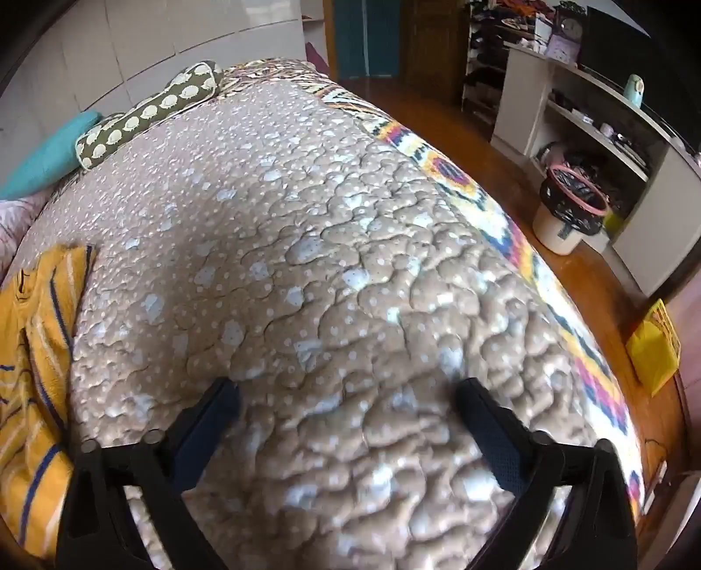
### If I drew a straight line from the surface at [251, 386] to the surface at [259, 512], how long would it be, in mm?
59 millimeters.

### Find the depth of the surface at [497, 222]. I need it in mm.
177 millimeters.

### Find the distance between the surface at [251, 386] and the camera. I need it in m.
0.115 meters.

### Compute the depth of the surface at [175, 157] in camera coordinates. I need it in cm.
26.2 centimeters.

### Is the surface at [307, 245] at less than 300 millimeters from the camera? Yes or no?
Yes.

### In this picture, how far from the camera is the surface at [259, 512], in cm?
8.5 centimeters.

